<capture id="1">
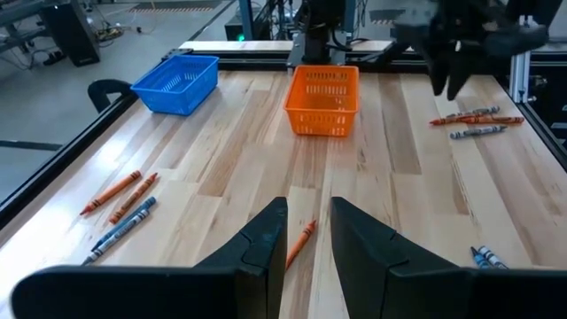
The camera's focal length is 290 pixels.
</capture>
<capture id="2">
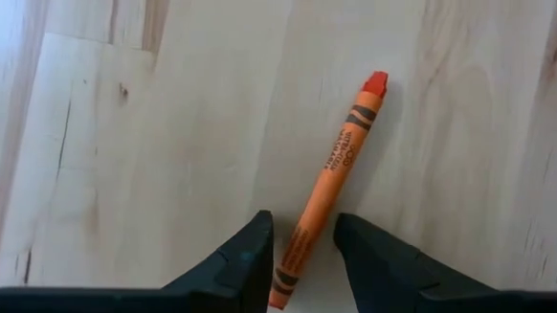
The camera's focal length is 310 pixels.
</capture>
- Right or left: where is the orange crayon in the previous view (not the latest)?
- Left.
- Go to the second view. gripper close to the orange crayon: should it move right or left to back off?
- Left.
